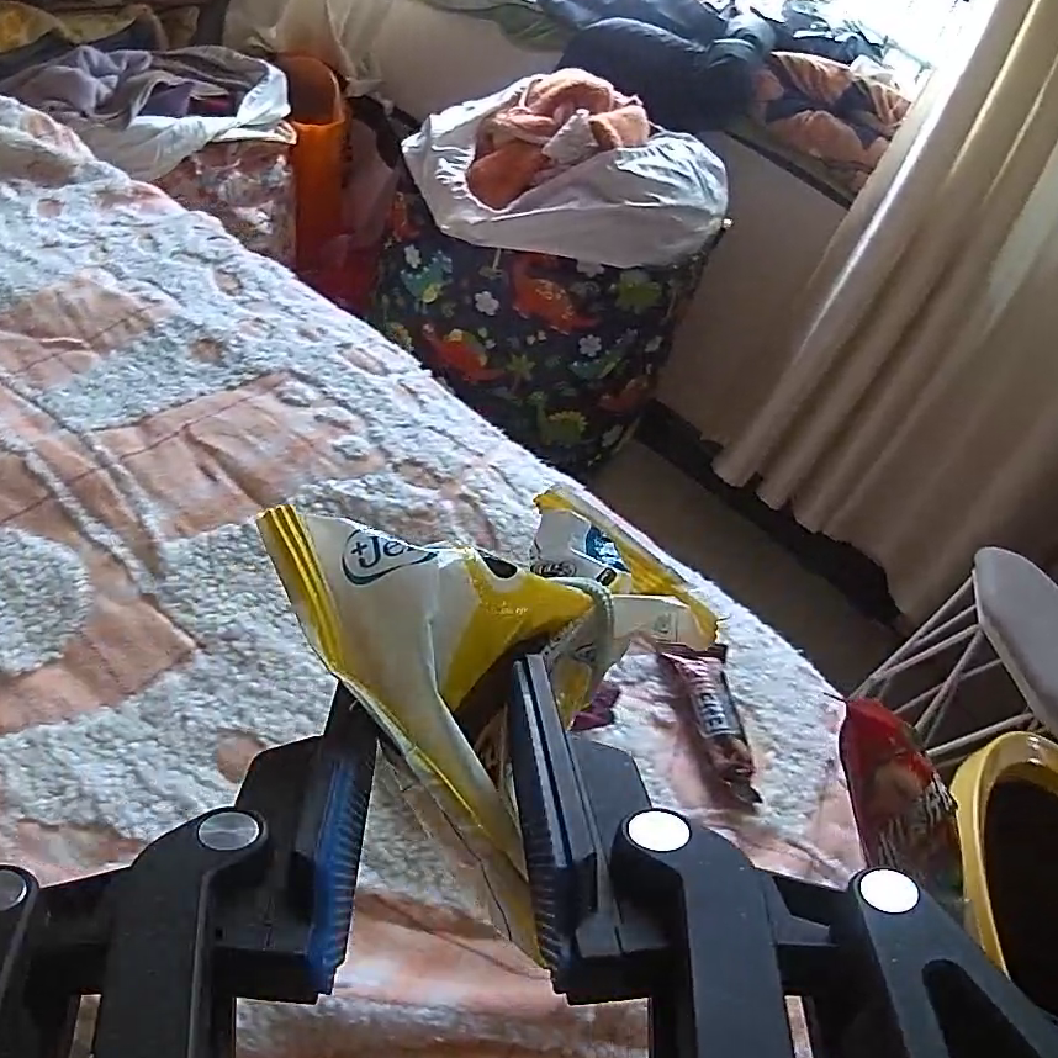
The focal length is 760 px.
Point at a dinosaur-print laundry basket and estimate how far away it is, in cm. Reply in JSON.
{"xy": [554, 345], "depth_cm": 109.2}
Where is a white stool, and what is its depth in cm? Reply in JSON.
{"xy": [1012, 618], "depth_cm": 67.0}
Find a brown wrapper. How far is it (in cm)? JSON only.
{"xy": [697, 673], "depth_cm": 28.8}
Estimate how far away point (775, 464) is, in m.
1.28
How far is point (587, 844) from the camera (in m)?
0.08
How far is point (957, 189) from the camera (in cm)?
91.5
